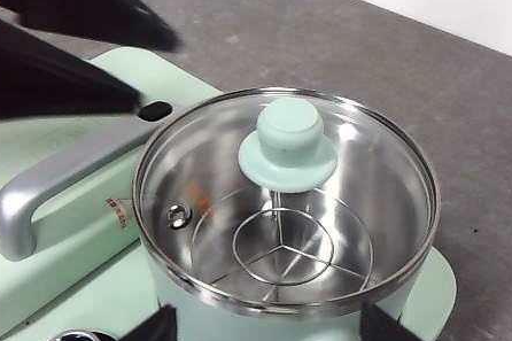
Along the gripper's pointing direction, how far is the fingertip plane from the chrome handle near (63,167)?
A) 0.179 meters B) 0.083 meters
A
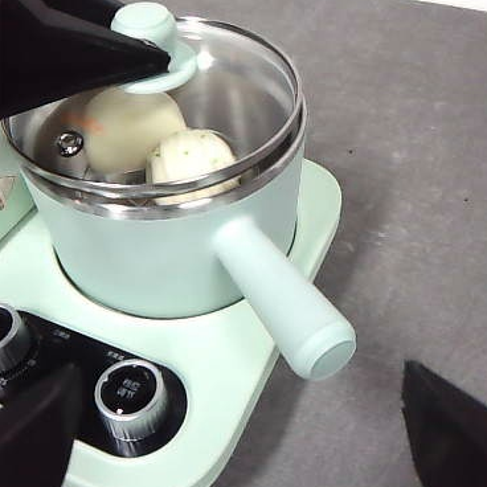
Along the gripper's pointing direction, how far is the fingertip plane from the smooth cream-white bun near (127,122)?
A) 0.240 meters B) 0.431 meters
A
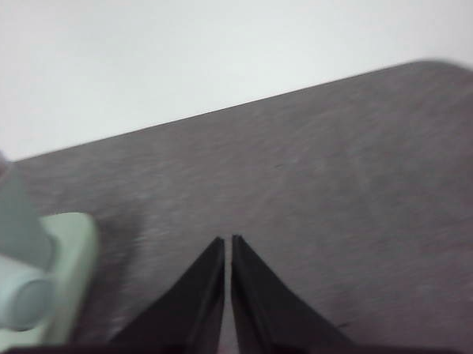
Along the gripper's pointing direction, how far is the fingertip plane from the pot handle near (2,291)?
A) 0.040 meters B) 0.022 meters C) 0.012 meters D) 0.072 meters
A
